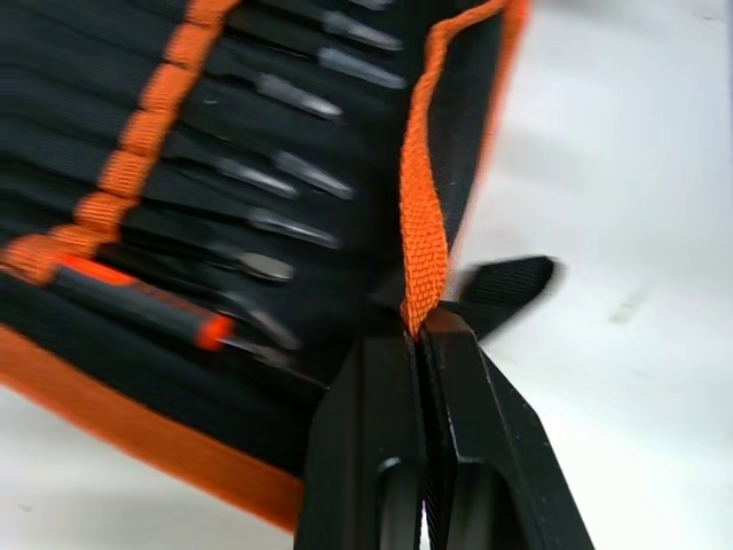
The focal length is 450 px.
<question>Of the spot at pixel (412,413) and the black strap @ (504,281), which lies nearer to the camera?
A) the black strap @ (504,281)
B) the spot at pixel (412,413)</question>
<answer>B</answer>
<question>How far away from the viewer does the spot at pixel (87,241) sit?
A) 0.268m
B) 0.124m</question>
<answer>B</answer>
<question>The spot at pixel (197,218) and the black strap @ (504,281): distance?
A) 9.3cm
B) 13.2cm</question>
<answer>A</answer>
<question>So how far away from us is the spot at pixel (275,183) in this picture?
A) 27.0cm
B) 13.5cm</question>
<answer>B</answer>
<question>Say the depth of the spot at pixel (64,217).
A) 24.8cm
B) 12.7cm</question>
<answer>B</answer>
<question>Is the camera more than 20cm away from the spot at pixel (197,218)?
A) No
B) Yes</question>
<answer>A</answer>
